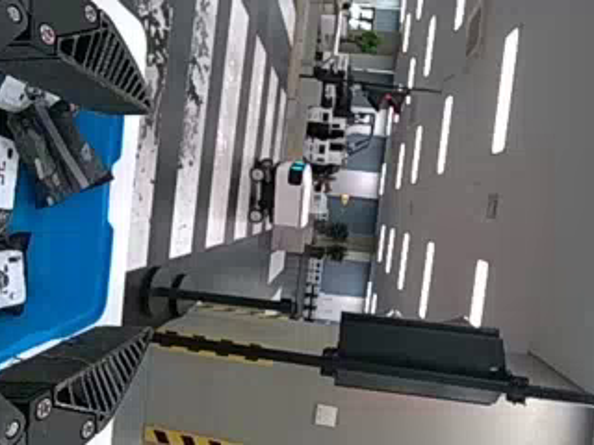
Q: In this picture, how far from the camera is the spot at pixel <518, 293>, in m? Just the number.
A: 3.42
Q: In this picture, how far from the camera is the spot at pixel <515, 238>, in m? Just the number.
A: 3.64
Q: In this picture, how far from the camera is the spot at pixel <75, 312>, in m? Just the number.
A: 0.47
